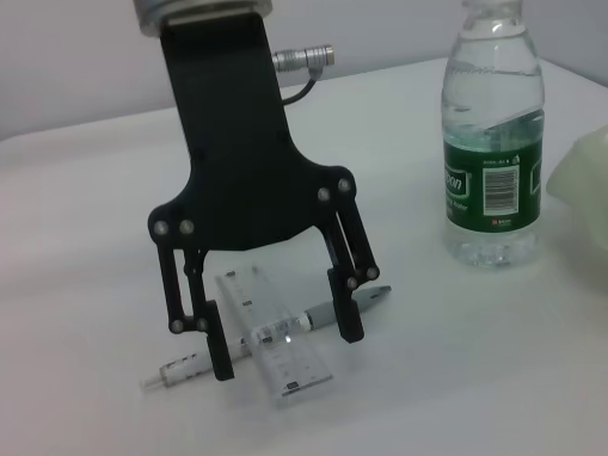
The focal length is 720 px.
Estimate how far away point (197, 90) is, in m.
0.284
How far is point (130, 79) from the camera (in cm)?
78.0
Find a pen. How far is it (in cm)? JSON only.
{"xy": [195, 364], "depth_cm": 38.2}
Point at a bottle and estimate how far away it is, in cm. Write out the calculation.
Position in the image: (492, 98)
Endpoints: (442, 114), (542, 114)
Apparent size = 542 - 442 = 100 px
Actual size ~ 5.7 cm
Depth = focal length * actual size / apparent size = 720 * 5.7 / 100 = 41.0 cm
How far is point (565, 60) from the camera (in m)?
0.793
